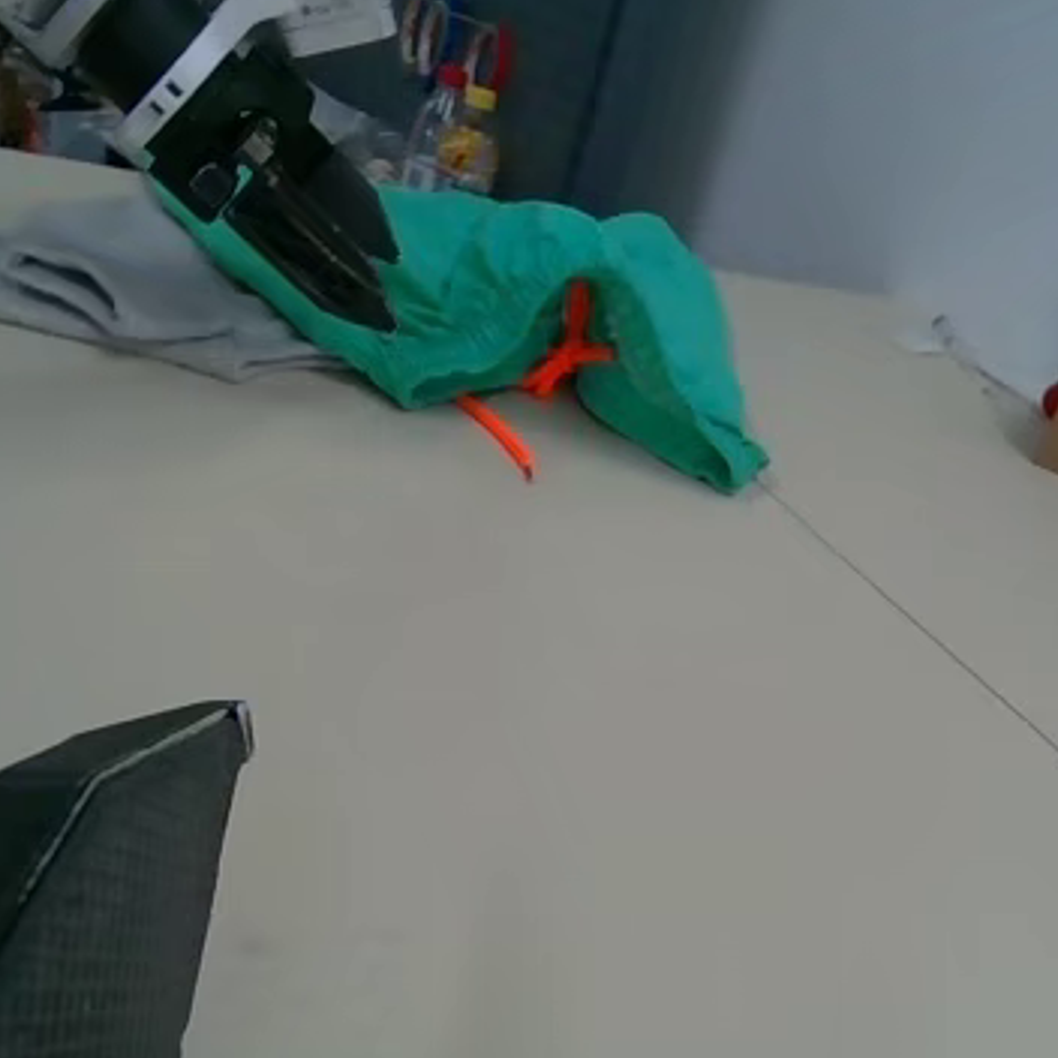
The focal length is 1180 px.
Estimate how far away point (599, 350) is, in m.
0.495
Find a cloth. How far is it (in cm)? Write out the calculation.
Pixel: (479, 284)
Edge pixels: (442, 400), (494, 203)
Size in pixels = sqrt((494 - 442)^2 + (400 - 203)^2) = 204 px
Real size: about 8.6 cm
Depth = focal length * real size / size in pixels = 1180 * 8.6 / 204 = 49.7 cm
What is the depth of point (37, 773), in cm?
7.4
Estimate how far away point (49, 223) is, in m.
0.469
